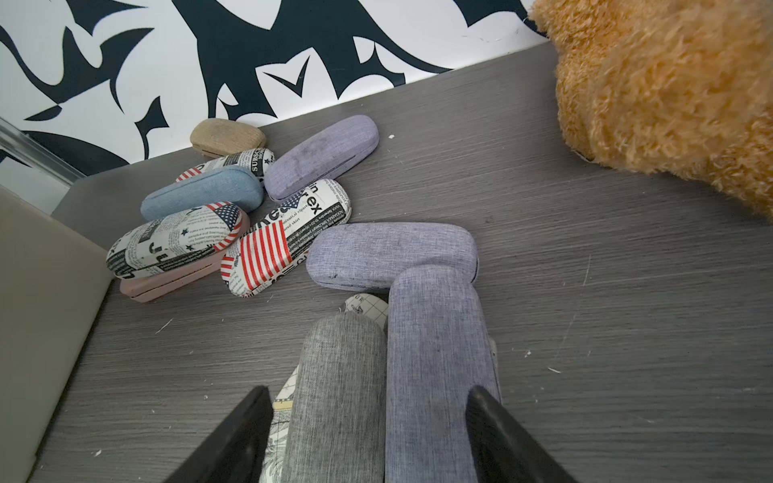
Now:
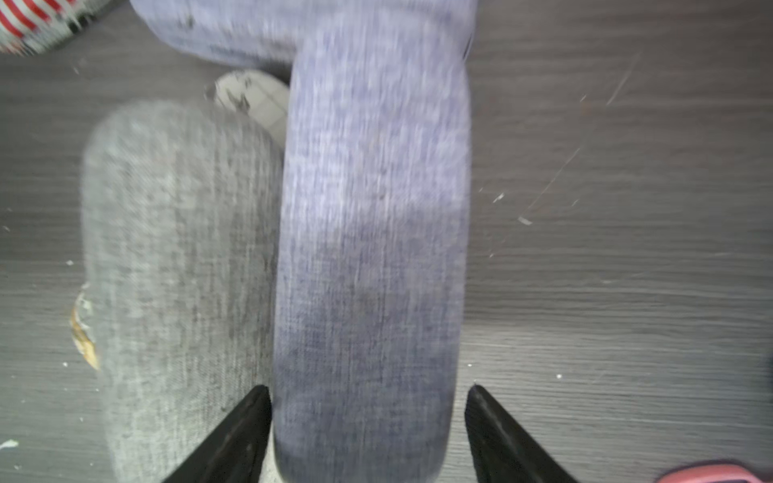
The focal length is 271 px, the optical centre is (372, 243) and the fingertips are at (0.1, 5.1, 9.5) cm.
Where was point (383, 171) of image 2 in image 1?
[437, 337]
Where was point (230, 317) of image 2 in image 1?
[357, 433]
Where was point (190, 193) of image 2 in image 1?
[345, 355]
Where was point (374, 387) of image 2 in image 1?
[451, 477]
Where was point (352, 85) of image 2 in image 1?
[418, 299]
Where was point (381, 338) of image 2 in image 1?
[450, 438]
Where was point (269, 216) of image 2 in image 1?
[379, 367]
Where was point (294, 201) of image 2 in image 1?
[394, 355]
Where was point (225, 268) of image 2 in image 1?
[357, 398]
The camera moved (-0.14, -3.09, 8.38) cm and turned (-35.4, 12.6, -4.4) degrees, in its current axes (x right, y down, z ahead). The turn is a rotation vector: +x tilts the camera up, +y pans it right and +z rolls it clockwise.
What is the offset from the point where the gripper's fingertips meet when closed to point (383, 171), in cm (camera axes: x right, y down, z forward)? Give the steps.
Same point in image 1: (437, 337)
Lens distortion: small, but non-square pixels can throw off triangulation
Depth ≈ 8.0 cm
Right of the camera = (x - centre x) × depth / focal length = (383 - 372) × 8.0 / 271 = 0.3 cm
Down from the camera = (y - centre y) × depth / focal length = (171 - 243) × 8.0 / 271 = -2.1 cm
Offset = (right, down, depth) - fingertips = (0.3, -2.1, 8.0) - (0.1, 5.1, 9.5) = (0.2, -7.2, -1.5) cm
Would closing now pinch that exact spot? no
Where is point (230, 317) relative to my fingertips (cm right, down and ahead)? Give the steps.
Same point in image 1: (357, 433)
Lens distortion: small, but non-square pixels can throw off triangulation
Depth ≈ 9.1 cm
Right of the camera ≈ -4.7 cm
Down from the camera ≈ 2.3 cm
Offset = (right, down, depth) - fingertips = (-4.7, 2.3, 9.1) - (0.1, 5.1, 9.5) = (-4.8, -2.8, -0.4) cm
Would closing now pinch that exact spot? no
